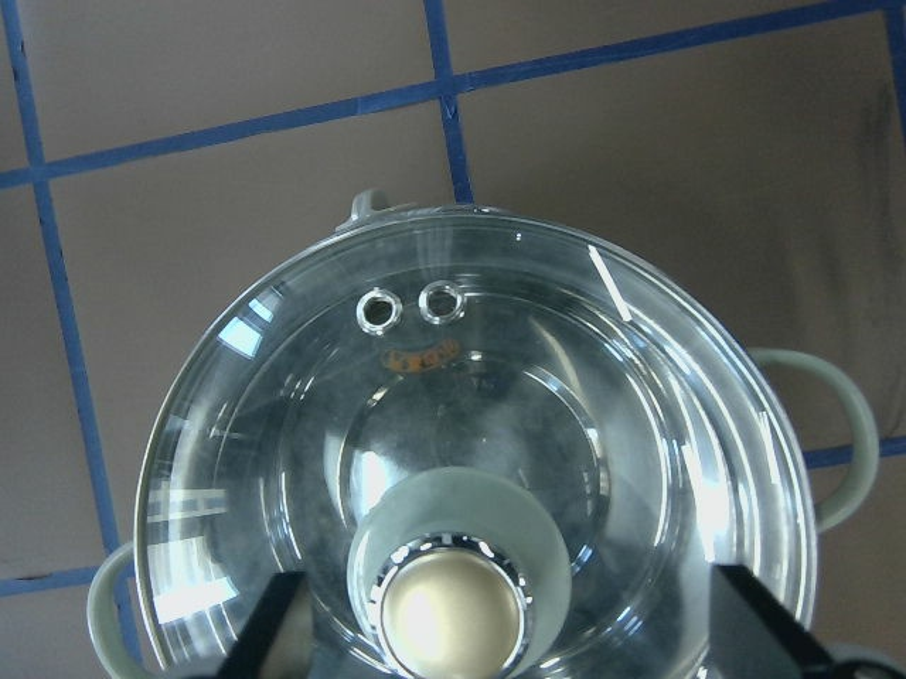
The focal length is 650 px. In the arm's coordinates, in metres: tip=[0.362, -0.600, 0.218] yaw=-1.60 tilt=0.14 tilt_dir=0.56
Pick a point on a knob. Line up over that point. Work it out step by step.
Knob: at (453, 610)
Spot straight below the gripper: (506, 562)
Gap right in the image ≈ -0.014 m
Gap up in the image ≈ -0.012 m
Image right, in the arm's axes = (cos(yaw), sin(yaw)) = (cos(-1.60), sin(-1.60)) = (-0.029, -1.000)
Image up, in the arm's axes = (-sin(yaw), cos(yaw)) = (1.000, -0.029)
Move = gap right × image right + gap up × image up = -0.014 × (-0.029, -1.000) + (-0.012) × (1.000, -0.029) = (-0.012, 0.014) m
Target = tip + move = (0.362, -0.600) + (-0.012, 0.014) = (0.350, -0.586) m
Distance to move = √((-0.012)² + 0.014²) = 0.018 m
Lined up to begin with (within 0.02 m)? 0.018 < 0.02, so yes
